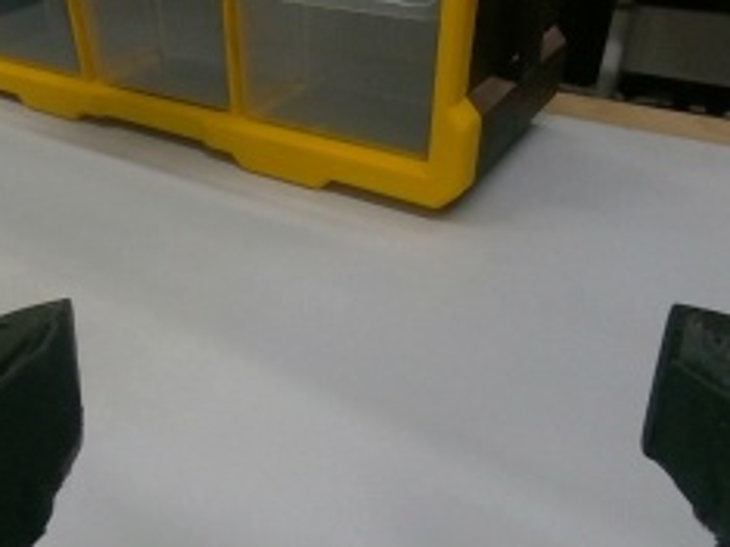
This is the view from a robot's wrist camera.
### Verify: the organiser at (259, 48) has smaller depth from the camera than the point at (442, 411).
nope

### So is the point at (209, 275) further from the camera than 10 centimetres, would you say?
yep

